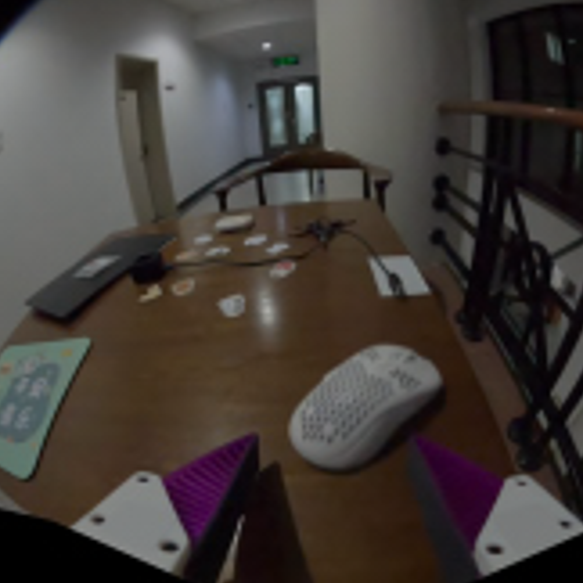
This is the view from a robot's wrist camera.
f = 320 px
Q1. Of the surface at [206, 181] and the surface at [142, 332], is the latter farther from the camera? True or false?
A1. false

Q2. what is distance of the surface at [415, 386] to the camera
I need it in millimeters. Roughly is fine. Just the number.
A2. 195

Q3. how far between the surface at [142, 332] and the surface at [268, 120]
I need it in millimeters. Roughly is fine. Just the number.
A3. 7130

